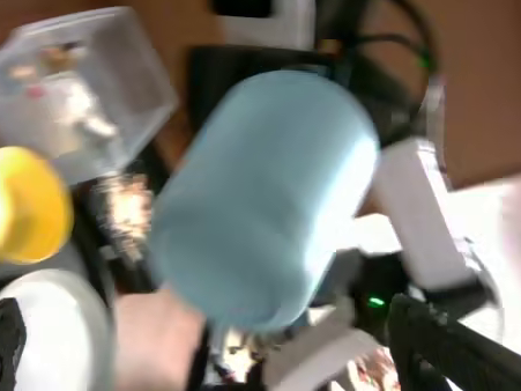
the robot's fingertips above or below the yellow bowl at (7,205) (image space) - Below
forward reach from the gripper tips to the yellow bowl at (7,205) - 291 mm
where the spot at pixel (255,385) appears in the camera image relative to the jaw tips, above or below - Below
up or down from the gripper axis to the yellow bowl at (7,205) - Down
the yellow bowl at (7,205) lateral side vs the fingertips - Left
